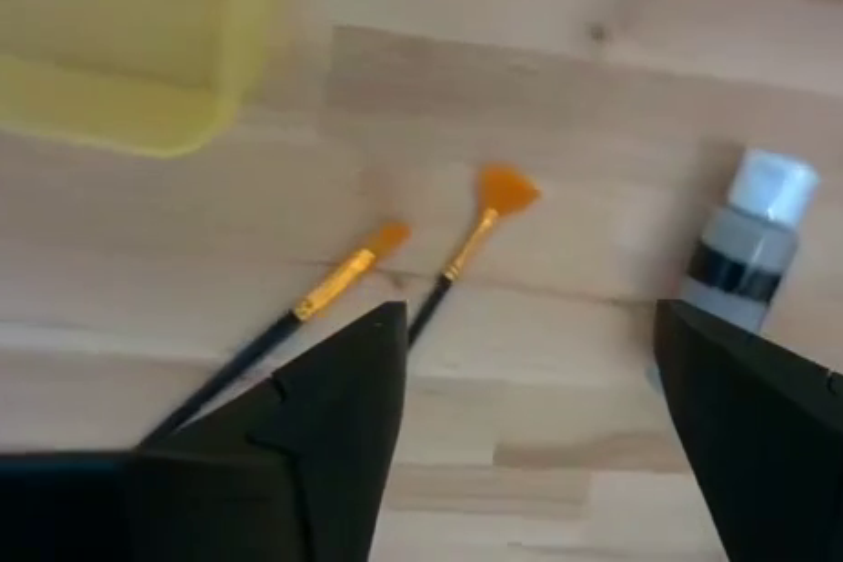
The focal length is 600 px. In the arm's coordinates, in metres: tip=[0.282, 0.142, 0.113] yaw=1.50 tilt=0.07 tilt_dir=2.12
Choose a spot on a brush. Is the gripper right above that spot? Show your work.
Brush: at (389, 236)
Where the gripper would land: (498, 175)
Error right in the picture ≈ -0.043 m
Error up in the picture ≈ -0.022 m
Picture right, in the arm's axes = (cos(yaw), sin(yaw)) = (cos(1.50), sin(1.50)) = (0.071, 0.997)
Picture up, in the arm's axes = (-sin(yaw), cos(yaw)) = (-0.997, 0.071)
Move = error right × picture right + error up × picture up = -0.043 × (0.071, 0.997) + (-0.022) × (-0.997, 0.071) = (0.019, -0.044) m
Target = tip + move = (0.282, 0.142) + (0.019, -0.044) = (0.301, 0.098) m
Distance to move = √(0.019² + (-0.044)²) = 0.048 m
Lined up (within 0.02 m)? 0.048 ≥ 0.02, so no
